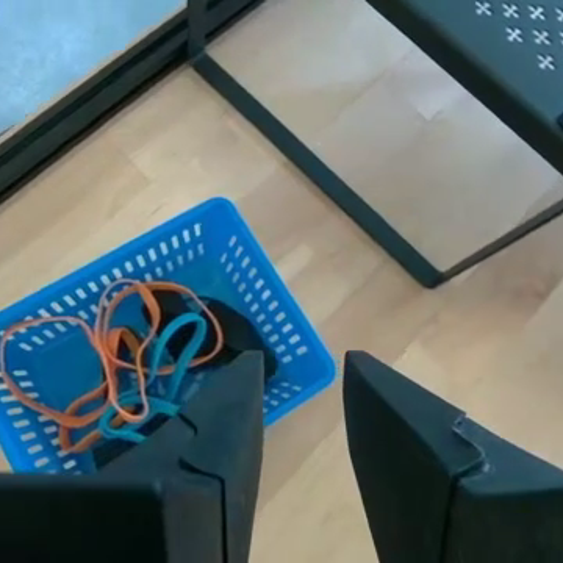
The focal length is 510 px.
**Question:** Which way is the blue tray at pixel column 147, row 368 from the fingertips, left or right, and how far in centimetres?
**Answer:** About 6.8 cm left.

**Question:** How far must I push the gripper forward so the fingertips line up with the blue tray at pixel column 147, row 368 in centimetres?
**Answer:** Close to 14.2 cm.

